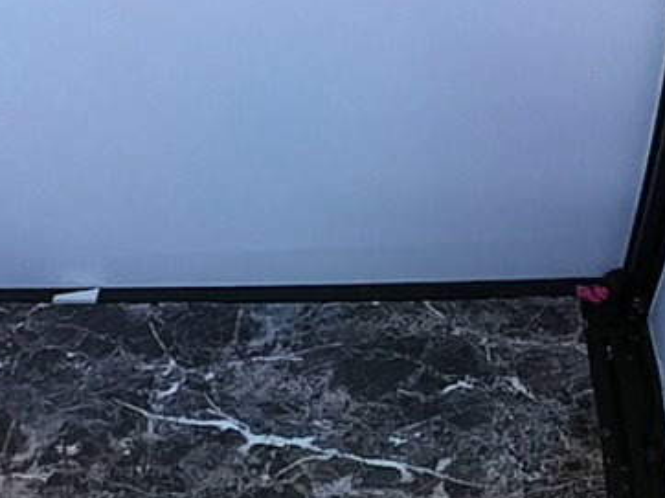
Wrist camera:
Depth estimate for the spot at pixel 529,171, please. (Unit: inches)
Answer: About 19.6 in
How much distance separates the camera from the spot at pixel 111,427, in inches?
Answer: About 20.7 in
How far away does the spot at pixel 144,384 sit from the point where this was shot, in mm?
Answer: About 555 mm
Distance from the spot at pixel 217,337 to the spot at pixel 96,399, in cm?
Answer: About 13.1 cm
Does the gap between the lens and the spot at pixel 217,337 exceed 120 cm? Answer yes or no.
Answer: No
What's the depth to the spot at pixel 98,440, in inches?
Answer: About 20.4 in
